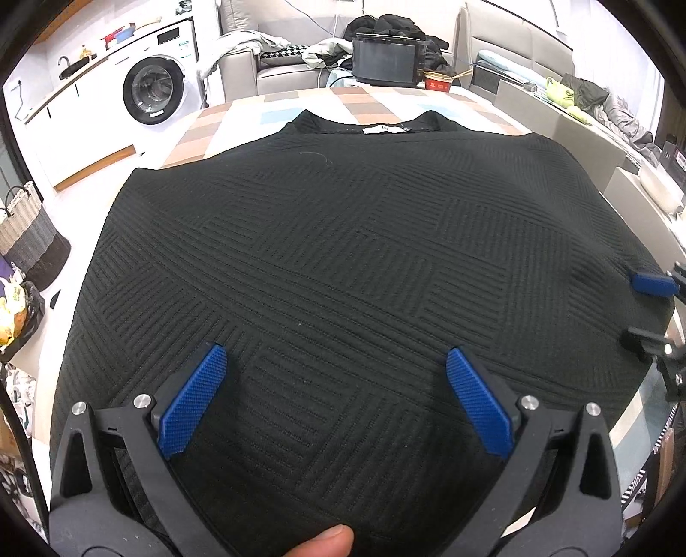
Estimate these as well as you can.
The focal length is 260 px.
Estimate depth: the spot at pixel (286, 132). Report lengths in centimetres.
About 28.6 centimetres from the camera.
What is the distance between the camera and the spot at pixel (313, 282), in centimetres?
15.3 centimetres.
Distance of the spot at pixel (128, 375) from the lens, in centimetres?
Somewhere near 10.5 centimetres.
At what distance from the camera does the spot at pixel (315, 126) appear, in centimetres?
Roughly 29.8 centimetres.
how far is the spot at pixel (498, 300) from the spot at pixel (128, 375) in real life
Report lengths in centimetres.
22.6 centimetres
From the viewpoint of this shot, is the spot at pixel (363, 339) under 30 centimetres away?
yes
